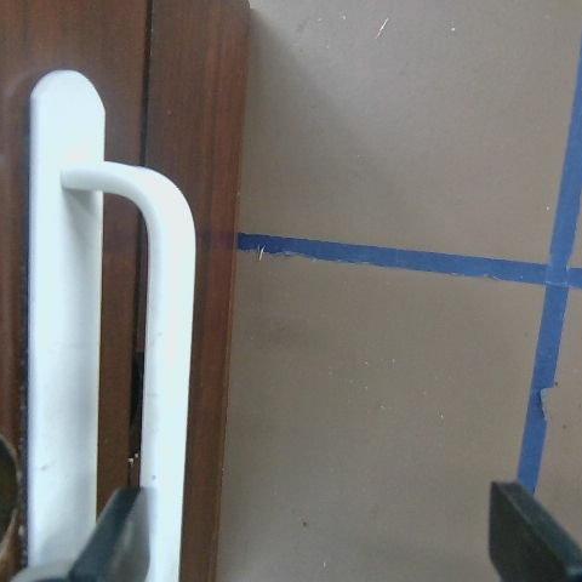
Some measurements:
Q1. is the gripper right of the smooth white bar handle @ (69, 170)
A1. yes

